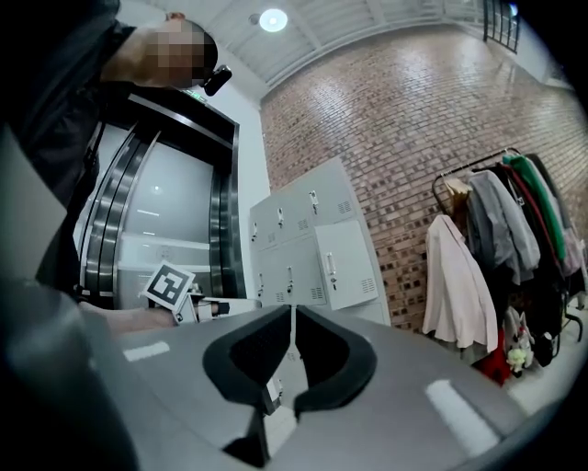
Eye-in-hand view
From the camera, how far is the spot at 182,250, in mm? 874
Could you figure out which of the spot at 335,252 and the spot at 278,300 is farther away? spot at 278,300
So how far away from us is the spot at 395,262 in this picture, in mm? 914
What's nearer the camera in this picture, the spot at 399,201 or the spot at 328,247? spot at 328,247
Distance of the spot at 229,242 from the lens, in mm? 1086
